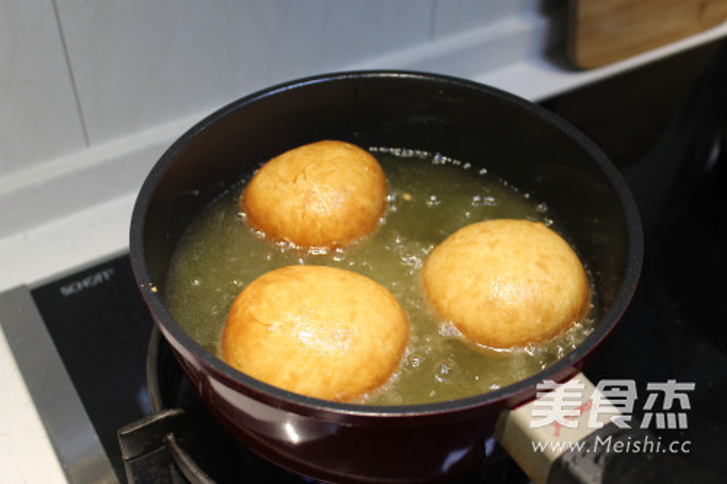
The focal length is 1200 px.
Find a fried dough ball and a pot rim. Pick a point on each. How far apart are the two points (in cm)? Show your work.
Fried dough ball: pixel (316, 332), depth ≈ 49.3 cm
Pot rim: pixel (391, 410), depth ≈ 43.9 cm
Gap in the image plane ≈ 3.9 cm
Depth gap = 49.3 - 43.9 = 5.4 cm
Distance = √(gap in the image plane² + depth gap²) = √(3.9² + 5.4²) = 6.7 cm
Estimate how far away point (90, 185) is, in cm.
66.9
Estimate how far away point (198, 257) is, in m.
0.58
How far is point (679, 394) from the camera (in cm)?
59.3
